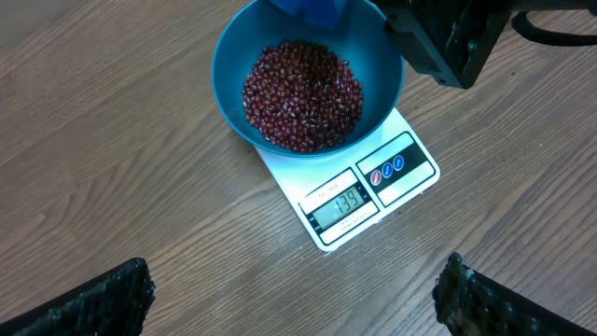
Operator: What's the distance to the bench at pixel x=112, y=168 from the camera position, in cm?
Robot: 36.3cm from the camera.
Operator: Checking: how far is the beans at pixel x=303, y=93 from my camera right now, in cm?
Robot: The beans at pixel x=303, y=93 sits about 30.4cm away.
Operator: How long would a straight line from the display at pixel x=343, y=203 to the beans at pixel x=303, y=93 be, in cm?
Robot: Straight line: 11.9cm.
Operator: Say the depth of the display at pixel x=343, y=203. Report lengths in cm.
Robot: Looks like 31.6cm.
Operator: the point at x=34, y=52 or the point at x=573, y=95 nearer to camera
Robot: The point at x=573, y=95 is the nearer one.
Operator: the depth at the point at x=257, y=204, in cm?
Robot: That's 34.0cm.
